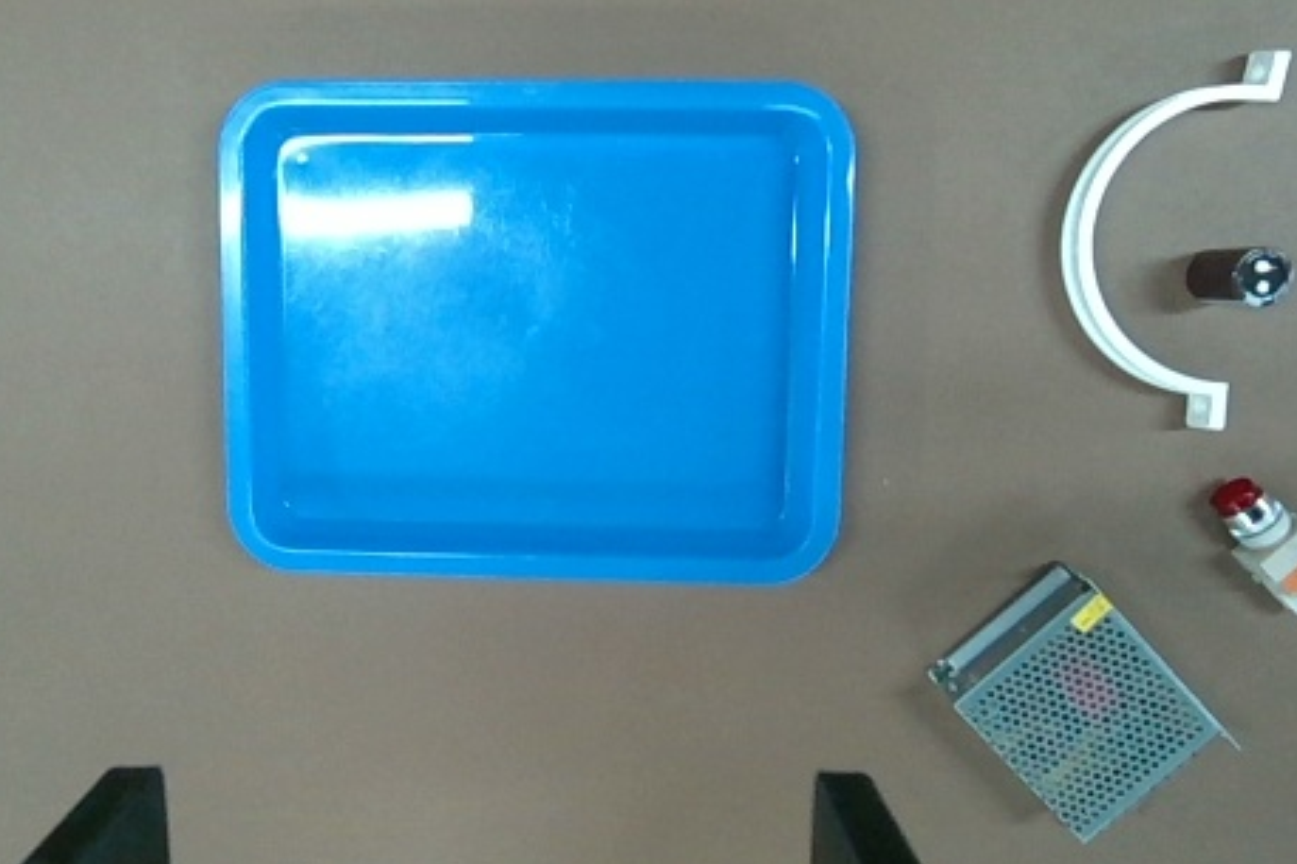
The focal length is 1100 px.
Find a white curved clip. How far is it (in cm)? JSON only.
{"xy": [1264, 77], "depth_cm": 56.1}
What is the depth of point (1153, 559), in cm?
61.6
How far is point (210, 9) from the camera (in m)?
0.597
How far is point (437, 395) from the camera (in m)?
0.620
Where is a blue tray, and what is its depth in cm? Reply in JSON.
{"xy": [533, 318], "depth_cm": 61.2}
